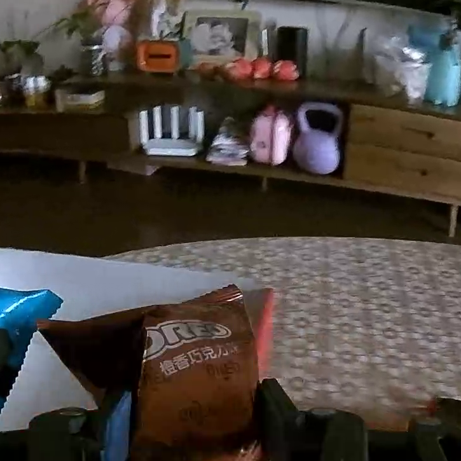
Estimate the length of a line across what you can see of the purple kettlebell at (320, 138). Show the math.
True span ≈ 15.0 cm
Edge pixels: (298, 137), (339, 140)
Apparent span = sqrt((339 - 298)^2 + (140 - 137)^2) = 41 px
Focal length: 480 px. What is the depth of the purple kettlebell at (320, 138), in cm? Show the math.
Distance = focal length * true span / apparent span = 480 * 15.0 / 41 = 175.6 cm
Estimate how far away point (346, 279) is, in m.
0.573
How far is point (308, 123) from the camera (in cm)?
167.5
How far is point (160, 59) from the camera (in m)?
1.731
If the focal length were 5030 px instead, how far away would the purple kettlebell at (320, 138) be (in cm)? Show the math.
Distance = focal length * true span / apparent span = 5030 * 15.0 / 41 = 1840.2 cm
